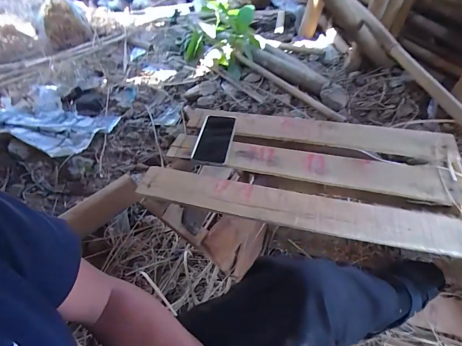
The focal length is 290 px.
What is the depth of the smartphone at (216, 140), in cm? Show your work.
Edges: (221, 116), (206, 164)
True size across the view ~ 11.8 cm
Apparent size = sqrt((221 - 206)**2 + (164 - 116)**2) = 50 px
Distance from the camera = focal length * true size / apparent size = 290 * 11.8 / 50 = 68.4 cm
